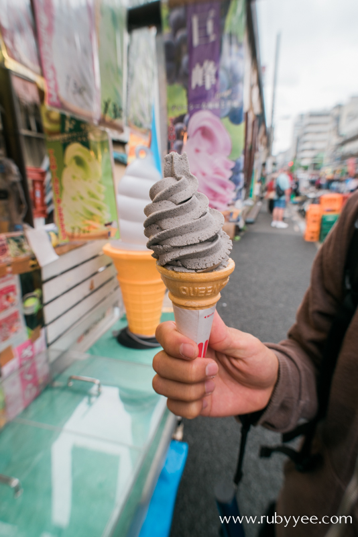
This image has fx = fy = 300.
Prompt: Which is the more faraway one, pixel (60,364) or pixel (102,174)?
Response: Pixel (60,364).

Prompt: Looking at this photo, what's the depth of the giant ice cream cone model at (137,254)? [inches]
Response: 29.1 in.

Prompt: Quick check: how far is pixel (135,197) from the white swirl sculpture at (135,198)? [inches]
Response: 0.1 in.

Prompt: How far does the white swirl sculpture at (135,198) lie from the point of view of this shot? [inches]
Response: 29.9 in.

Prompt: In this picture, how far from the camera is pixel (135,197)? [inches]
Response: 30.0 in.

